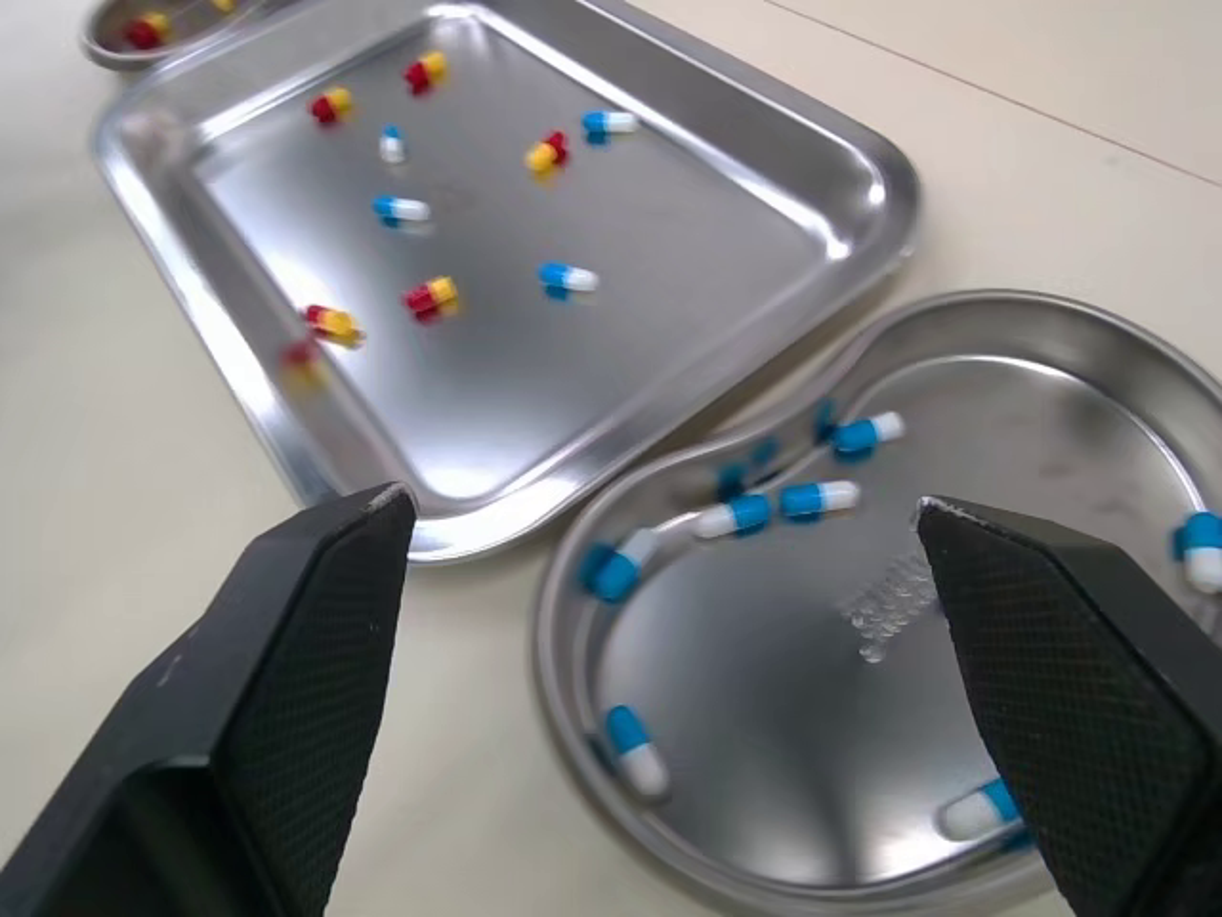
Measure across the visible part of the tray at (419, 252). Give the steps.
Real size ≈ 21.0 cm
Edges: (223, 375), (731, 60)
Size in the image = √((731 - 223)² + (375 - 60)²) = 598 px
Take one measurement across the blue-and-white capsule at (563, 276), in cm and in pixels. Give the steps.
Real size ≈ 2.1 cm
Edges: (538, 271), (598, 283)
Size in the image = √((598 - 538)² + (283 - 271)²) = 61 px
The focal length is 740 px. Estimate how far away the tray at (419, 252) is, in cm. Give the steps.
Depth = focal length × real size / size in the image = 740 × 21.0 / 598 = 26.0 cm
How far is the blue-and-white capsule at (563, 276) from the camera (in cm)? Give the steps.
Depth = focal length × real size / size in the image = 740 × 2.1 / 61 = 25.5 cm
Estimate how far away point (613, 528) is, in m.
0.185
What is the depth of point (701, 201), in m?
0.271
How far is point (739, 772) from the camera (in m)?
0.165
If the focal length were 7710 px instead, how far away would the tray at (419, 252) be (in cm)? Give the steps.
Depth = focal length × real size / size in the image = 7710 × 21.0 / 598 = 270.8 cm
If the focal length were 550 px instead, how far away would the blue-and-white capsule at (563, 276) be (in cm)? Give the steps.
Depth = focal length × real size / size in the image = 550 × 2.1 / 61 = 18.9 cm
